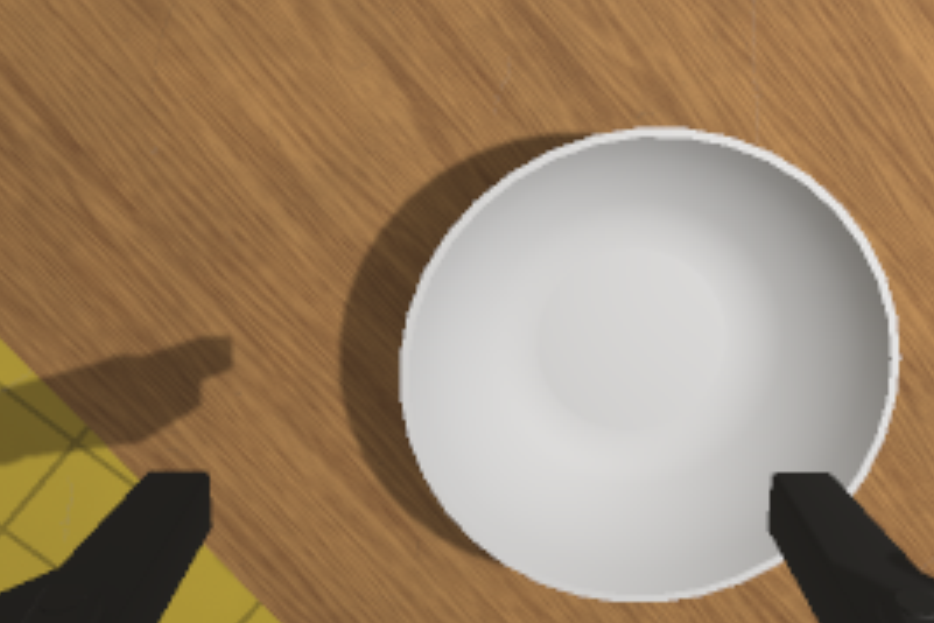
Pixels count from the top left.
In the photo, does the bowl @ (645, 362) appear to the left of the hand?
no
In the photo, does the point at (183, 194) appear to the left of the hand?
yes
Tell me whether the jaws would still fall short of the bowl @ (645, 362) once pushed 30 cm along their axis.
no
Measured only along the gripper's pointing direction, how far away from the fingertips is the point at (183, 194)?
~20.4 cm
